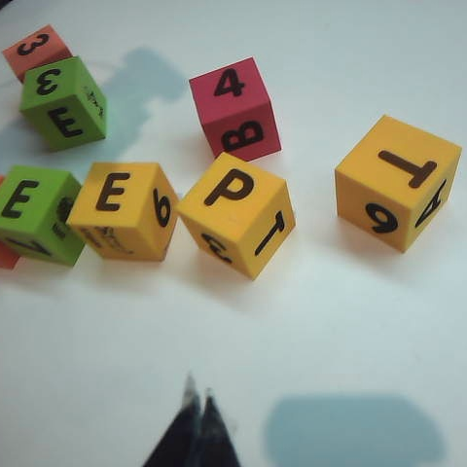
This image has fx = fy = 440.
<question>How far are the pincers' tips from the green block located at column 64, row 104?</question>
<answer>327 millimetres</answer>
